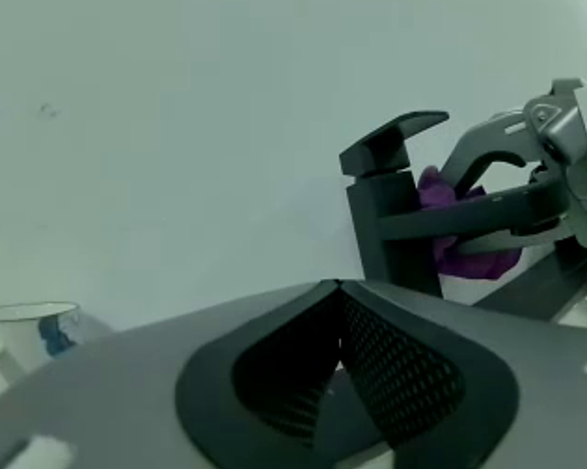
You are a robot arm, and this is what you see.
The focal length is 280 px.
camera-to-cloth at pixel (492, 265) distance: 20.0 centimetres
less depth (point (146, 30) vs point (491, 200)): point (491, 200)
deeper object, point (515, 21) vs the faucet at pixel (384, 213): point (515, 21)
